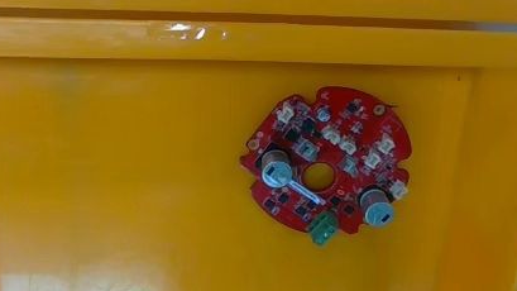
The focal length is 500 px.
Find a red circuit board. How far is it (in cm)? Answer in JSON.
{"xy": [378, 138], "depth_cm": 26.8}
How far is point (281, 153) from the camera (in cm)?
26.8
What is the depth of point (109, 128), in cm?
26.9
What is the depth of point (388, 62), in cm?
20.4
